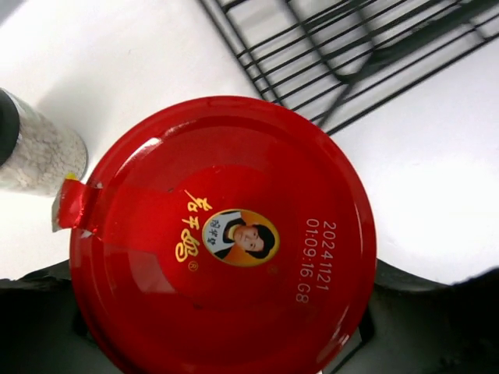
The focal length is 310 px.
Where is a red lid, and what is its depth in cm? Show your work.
Location: (224, 241)
Opposite edges: (72, 235), (374, 235)
Size in the image = 374 - 72 = 302 px
Actual size ≈ 6.6 cm
Depth = focal length * actual size / size in the image = 310 * 6.6 / 302 = 6.8 cm
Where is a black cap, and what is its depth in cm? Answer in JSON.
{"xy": [9, 116], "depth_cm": 17.1}
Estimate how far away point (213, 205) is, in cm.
7.3
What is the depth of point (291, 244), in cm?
7.0
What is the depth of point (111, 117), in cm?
27.2
